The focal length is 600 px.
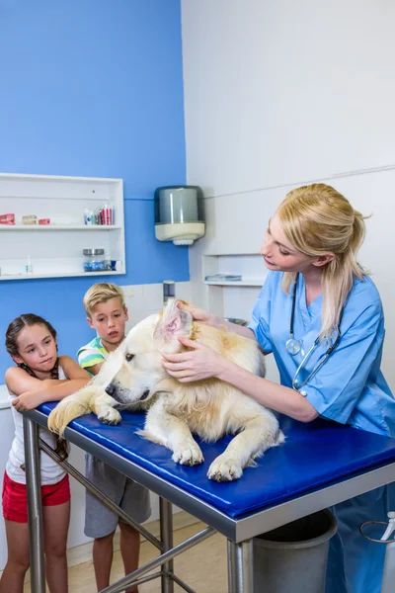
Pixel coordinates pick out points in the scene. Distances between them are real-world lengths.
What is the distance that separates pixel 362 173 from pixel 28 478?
1.96m

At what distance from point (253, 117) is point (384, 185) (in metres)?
1.07

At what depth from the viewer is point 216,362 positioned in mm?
1495

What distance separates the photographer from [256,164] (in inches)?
136

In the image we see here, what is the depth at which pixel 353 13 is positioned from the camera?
279 cm

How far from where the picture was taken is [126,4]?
3.71 metres

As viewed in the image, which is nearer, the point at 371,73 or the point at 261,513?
the point at 261,513

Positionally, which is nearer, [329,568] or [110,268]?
[329,568]

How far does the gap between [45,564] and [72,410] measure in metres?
1.05

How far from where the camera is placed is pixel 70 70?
11.5 feet

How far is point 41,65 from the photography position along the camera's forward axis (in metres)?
3.39

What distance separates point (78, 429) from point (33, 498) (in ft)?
1.91

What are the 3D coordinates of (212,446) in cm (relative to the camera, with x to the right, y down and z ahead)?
(4, 38, 150)

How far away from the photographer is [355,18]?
2.77 metres

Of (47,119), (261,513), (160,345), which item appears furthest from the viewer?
(47,119)

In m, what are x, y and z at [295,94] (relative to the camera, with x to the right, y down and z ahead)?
(0.52, -1.06, 3.15)

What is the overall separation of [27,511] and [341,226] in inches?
64.0

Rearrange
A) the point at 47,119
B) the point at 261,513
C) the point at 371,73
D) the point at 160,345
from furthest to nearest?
the point at 47,119, the point at 371,73, the point at 160,345, the point at 261,513

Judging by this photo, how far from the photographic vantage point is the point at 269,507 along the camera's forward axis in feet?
3.87

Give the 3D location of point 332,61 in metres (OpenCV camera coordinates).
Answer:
(0.66, -1.14, 2.91)

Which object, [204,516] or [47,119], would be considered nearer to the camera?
[204,516]

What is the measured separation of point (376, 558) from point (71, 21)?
321 cm

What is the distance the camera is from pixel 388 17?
261cm
